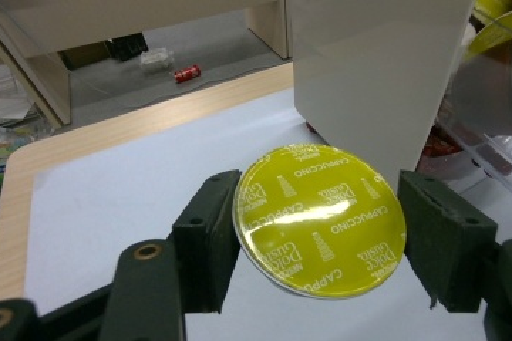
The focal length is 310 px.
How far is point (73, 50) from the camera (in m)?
1.807
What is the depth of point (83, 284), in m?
0.223
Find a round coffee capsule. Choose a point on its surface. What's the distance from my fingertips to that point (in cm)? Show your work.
Where the fingertips would meet: pixel (320, 191), depth: about 11.4 cm
Round coffee capsule: pixel (320, 222), depth: about 8.8 cm
Ahead = object depth - fingertip depth = 8.8 - 11.4 = -2.6 cm
Right of the fingertips: about -0.2 cm
Down from the fingertips: about 0.7 cm
Straight-line distance = sqrt(ahead^2 + right^2 + down^2) = sqrt((-2.6)^2 + (-0.2)^2 + 0.7^2) = 2.7 cm
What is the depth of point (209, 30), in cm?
216.6
